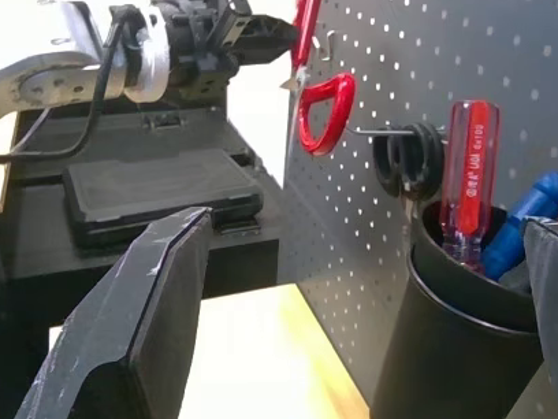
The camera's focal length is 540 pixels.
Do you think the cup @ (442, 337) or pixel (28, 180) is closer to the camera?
The cup @ (442, 337)
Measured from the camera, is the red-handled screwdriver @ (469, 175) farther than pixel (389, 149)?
No
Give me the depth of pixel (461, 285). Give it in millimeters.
About 216 millimeters
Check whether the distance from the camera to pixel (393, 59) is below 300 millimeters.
No
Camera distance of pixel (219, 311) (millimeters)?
About 669 millimeters
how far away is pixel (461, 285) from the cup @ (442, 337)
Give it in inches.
About 1.1 inches
